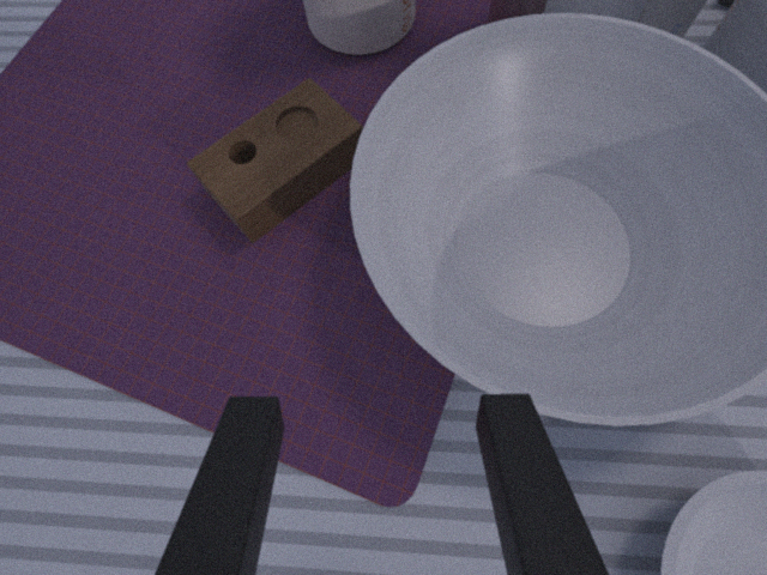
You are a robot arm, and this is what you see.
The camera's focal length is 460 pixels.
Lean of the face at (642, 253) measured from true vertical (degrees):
48°
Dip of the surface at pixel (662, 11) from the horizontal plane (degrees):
90°
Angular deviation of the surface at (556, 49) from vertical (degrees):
32°
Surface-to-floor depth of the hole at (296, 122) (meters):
0.004 metres
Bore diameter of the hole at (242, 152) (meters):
0.014 metres
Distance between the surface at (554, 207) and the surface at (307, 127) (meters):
0.131 metres
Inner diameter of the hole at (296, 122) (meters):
0.022 metres
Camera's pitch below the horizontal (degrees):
70°
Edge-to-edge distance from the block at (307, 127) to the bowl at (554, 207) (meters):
0.031 metres
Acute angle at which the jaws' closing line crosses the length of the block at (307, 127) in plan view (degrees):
41°
